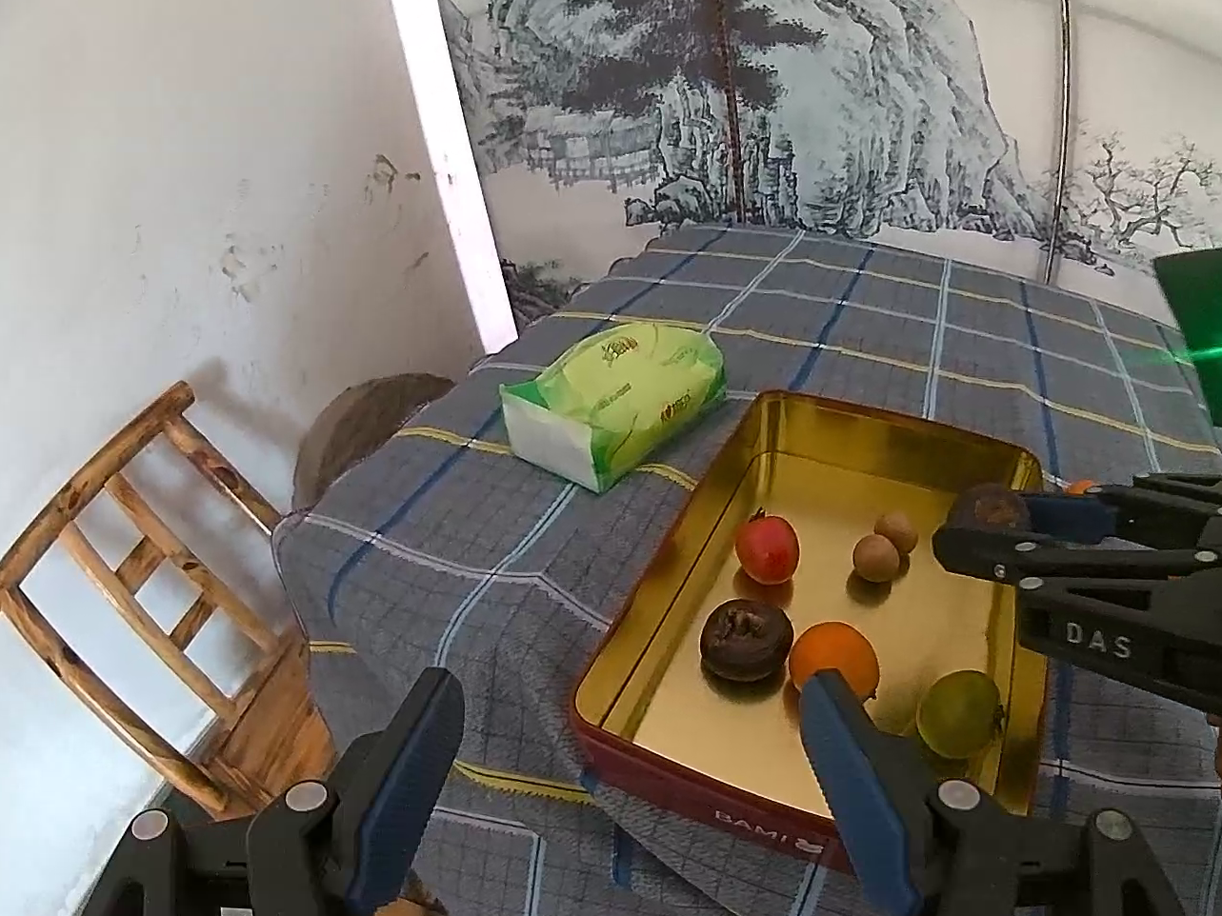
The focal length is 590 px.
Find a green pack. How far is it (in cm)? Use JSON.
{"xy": [631, 383], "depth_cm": 36.0}
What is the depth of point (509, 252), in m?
1.04
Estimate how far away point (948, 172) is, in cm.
63.5
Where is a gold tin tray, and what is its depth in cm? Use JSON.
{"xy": [706, 748], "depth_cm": 23.9}
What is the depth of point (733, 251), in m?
0.68
